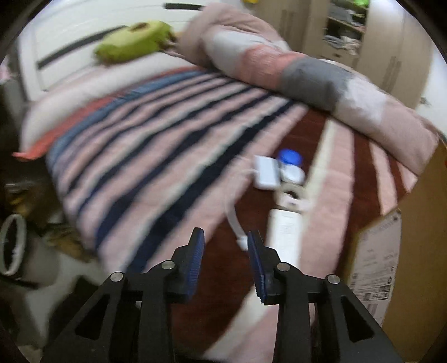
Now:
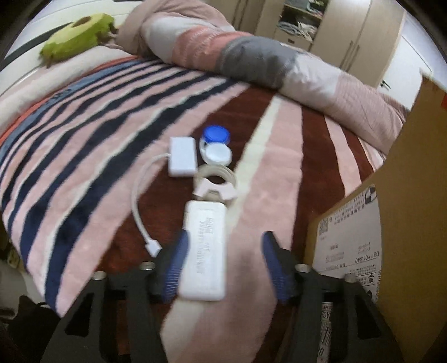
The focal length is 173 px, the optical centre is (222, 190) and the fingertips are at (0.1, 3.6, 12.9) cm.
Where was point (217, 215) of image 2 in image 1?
[295, 221]
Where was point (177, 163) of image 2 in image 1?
[264, 179]
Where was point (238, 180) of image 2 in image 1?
[307, 197]
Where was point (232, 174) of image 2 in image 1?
[304, 192]
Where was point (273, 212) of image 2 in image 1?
[330, 224]
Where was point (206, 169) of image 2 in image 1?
[285, 186]
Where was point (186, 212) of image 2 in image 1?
[271, 217]
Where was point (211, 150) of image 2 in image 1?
[290, 171]
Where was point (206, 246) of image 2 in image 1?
[287, 243]
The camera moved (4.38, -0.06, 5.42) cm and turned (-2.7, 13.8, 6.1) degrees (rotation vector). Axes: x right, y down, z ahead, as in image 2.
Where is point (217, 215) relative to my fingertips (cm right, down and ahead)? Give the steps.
Match in image 1: (295, 221)
Lens distortion: too large to triangulate
Estimated depth ~ 14.6 cm
Right of the camera = (x - centre x) * depth / focal length = (217 - 222) * 14.6 / 173 = -0.4 cm
Down from the camera = (y - centre y) * depth / focal length = (215 - 190) * 14.6 / 173 = 2.1 cm
From the fingertips = (right, down, depth) - fingertips = (-0.4, 2.1, 14.6) - (0.1, 3.6, 12.9) = (-0.5, -1.5, 1.7) cm
Between the fingers? no
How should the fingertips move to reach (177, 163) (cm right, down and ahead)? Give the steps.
Match in image 1: (264, 179)
Lens distortion: small
With the camera's turn undone = (264, 179) rotated by (2.7, -13.8, -6.1) degrees = (220, 169)
Parallax in x = 220 - 177 = 43 px
Pixels from centre = 220 - 222 = -2 px
Depth = (focal length * move right - pixels from centre * move ahead) / parallax = (173 * 4.38 - (-2) * 5.42) / 43 = (757.74 - (-10.84)) / 43 = 768.58 / 43 = 17.9 cm
Right of the camera ~ -4.8 cm
Down from the camera ~ -2.9 cm
From the fingertips = (right, down, depth) - fingertips = (-4.8, -2.9, 17.9) - (0.1, 3.6, 12.9) = (-4.9, -6.5, 5.0) cm
Between the fingers? no
